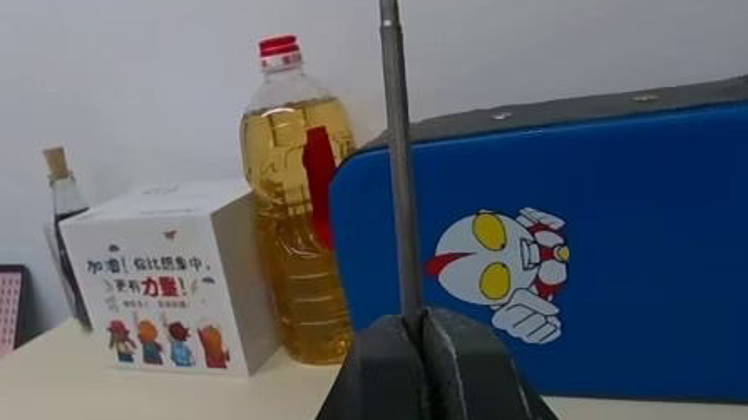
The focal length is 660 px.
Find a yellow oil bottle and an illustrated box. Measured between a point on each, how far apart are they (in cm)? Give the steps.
Yellow oil bottle: pixel (295, 223), depth ≈ 52.8 cm
Illustrated box: pixel (173, 276), depth ≈ 55.5 cm
Difference in the image plane ≈ 11.3 cm
Depth difference = 55.5 − 52.8 = 2.7 cm
Straight-line distance = √(difference in the image plane² + depth difference²) = √(11.3² + 2.7²) = 11.6 cm
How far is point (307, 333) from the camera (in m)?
0.556
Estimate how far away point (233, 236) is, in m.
0.543
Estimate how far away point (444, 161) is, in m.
0.417
